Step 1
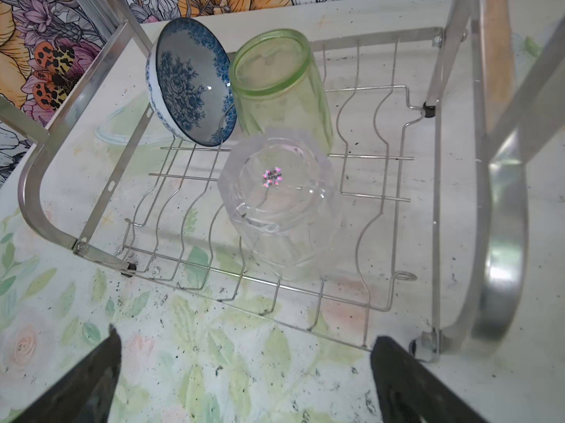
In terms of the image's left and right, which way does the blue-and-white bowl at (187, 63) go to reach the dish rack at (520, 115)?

right

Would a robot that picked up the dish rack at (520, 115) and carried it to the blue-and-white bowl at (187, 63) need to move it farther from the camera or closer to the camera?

farther

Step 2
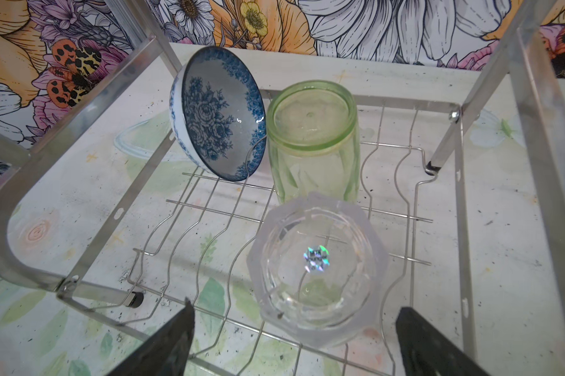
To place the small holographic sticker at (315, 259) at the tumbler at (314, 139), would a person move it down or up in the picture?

up

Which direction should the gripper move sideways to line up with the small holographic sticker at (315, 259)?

right

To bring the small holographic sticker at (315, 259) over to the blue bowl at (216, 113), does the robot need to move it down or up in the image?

up

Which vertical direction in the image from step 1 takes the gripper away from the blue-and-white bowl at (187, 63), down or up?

down

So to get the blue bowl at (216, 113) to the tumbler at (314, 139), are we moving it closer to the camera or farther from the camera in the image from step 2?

closer

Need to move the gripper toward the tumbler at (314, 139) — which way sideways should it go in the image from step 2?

right

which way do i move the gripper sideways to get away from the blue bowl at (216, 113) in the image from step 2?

right

